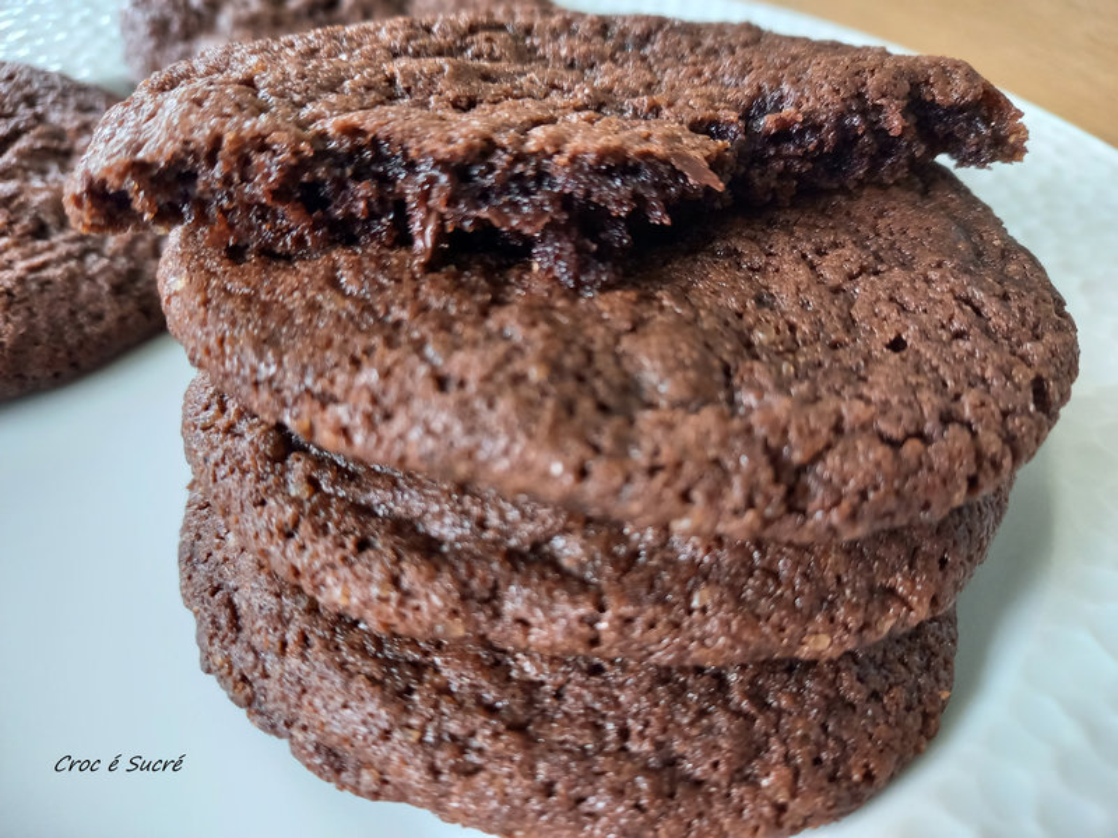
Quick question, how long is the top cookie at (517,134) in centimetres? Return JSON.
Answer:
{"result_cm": 7.7}
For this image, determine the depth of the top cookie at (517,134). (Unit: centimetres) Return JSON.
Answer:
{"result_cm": 9.8}
